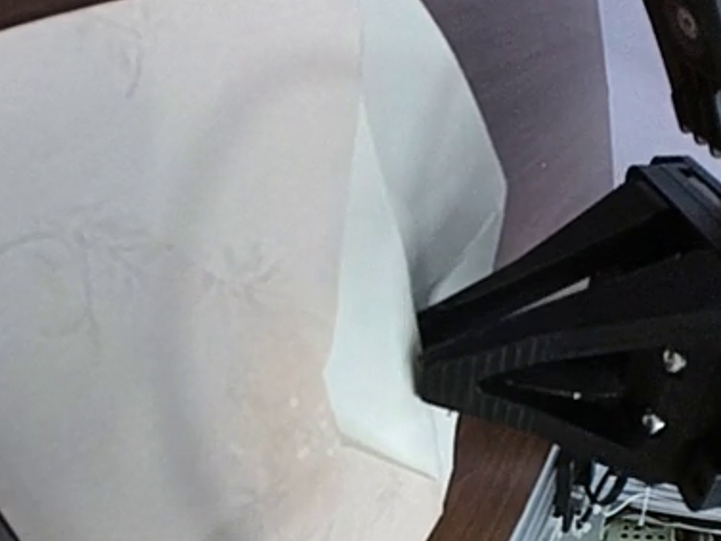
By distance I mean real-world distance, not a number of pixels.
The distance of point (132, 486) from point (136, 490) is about 0.1 centimetres.
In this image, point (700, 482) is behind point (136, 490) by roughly 5.8 centimetres.
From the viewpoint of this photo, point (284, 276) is 12.3 centimetres away.
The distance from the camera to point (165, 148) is 9.6 centimetres.
